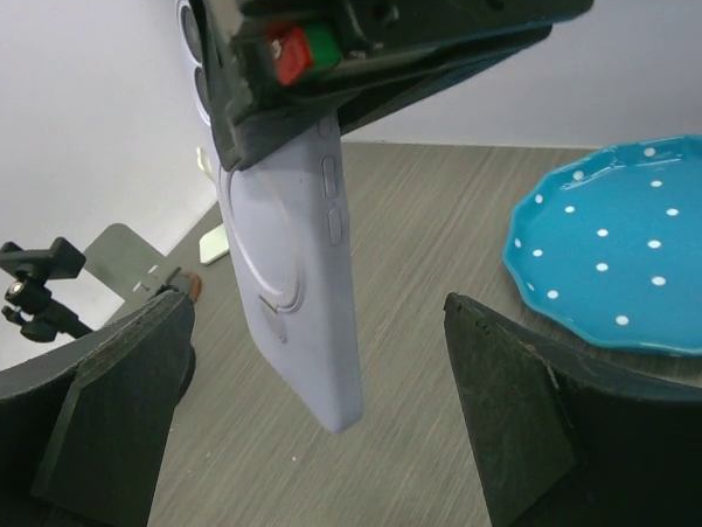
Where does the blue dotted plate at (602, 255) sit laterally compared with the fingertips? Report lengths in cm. right: 20.6
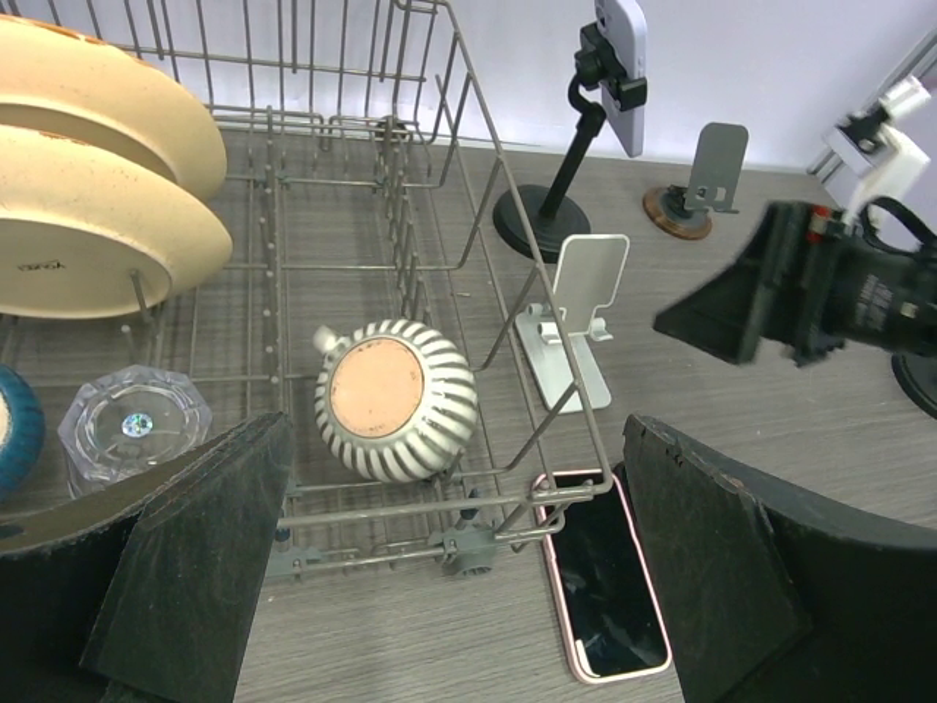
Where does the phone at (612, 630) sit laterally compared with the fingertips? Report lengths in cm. right: 10.4
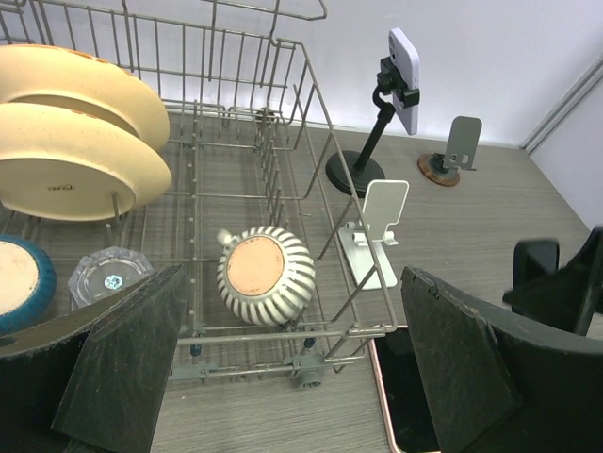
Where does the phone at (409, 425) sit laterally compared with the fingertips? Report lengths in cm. right: 12.4
